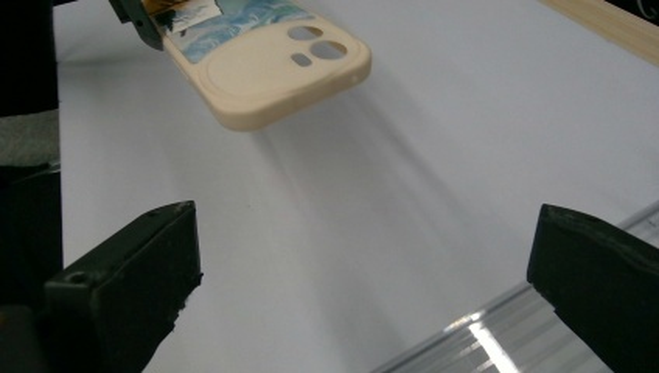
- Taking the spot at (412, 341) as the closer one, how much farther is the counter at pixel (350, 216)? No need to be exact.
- 49 mm
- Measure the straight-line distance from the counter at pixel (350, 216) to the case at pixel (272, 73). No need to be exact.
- 119 mm
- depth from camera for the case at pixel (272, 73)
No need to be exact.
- 152 mm
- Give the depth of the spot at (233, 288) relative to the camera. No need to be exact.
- 217 mm
